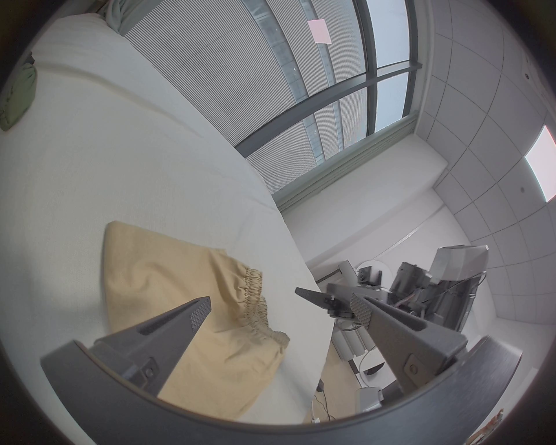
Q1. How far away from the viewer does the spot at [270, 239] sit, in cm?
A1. Estimated at 65.7 cm.

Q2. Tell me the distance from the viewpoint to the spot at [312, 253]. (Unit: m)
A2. I'd estimate 1.963 m.

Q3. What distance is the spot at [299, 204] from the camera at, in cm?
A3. The depth is 213.0 cm.

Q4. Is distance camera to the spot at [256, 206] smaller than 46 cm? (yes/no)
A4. no

